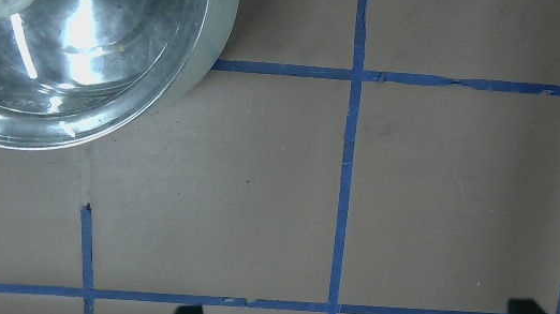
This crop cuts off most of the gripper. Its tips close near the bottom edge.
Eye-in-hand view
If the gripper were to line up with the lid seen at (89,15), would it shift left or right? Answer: left
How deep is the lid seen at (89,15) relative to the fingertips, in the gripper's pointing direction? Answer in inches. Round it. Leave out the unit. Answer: 9
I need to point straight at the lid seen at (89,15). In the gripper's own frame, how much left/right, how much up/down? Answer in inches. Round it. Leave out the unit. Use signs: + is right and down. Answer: (-7, -5)
